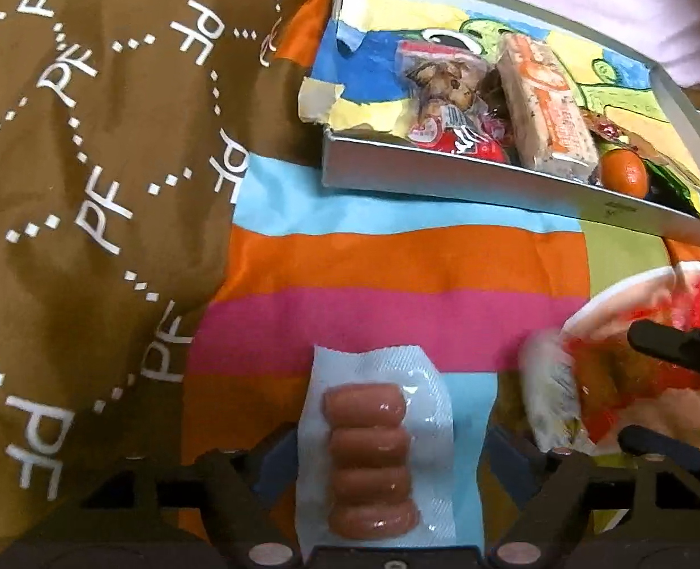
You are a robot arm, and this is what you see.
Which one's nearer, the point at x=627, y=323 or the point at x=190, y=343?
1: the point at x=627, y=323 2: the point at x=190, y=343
2
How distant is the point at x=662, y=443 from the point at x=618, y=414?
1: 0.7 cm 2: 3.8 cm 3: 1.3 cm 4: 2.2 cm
2
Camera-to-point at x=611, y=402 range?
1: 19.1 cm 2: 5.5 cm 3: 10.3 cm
1
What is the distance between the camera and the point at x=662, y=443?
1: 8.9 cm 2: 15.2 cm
2
